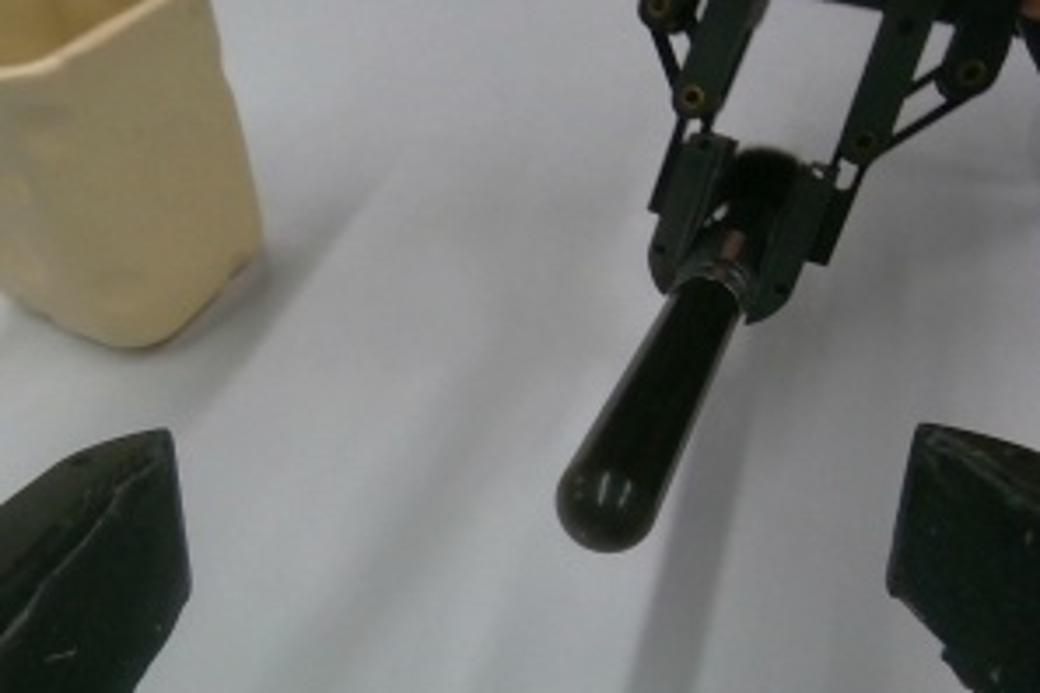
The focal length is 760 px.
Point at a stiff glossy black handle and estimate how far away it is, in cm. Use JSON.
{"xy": [614, 484], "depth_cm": 12.2}
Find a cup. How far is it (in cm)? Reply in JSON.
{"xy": [68, 131], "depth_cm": 20.4}
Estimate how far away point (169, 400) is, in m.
0.263
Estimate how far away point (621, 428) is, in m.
0.131
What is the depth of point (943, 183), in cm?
34.7
